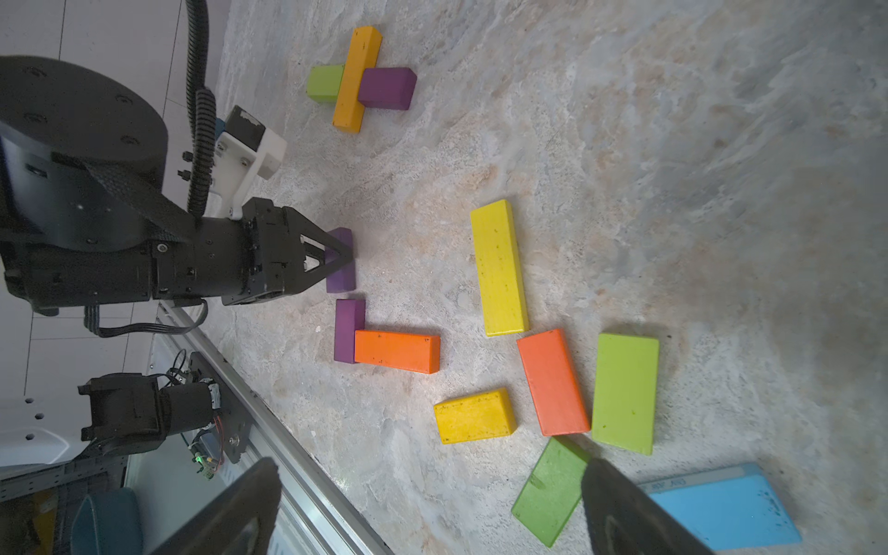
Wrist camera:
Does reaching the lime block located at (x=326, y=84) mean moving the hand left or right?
Left
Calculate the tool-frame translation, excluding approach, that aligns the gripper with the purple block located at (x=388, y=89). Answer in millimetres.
43 mm to the left and 119 mm up
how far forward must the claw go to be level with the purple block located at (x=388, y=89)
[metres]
0.283 m
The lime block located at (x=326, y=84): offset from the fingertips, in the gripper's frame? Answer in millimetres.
121 mm to the left, 128 mm up and 346 mm forward
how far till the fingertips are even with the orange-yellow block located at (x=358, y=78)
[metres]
0.315 m
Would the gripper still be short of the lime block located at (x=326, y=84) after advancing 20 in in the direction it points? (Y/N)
N
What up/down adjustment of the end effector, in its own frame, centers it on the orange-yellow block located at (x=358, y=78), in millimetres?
130 mm up
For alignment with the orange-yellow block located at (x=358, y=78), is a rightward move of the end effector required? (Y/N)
N
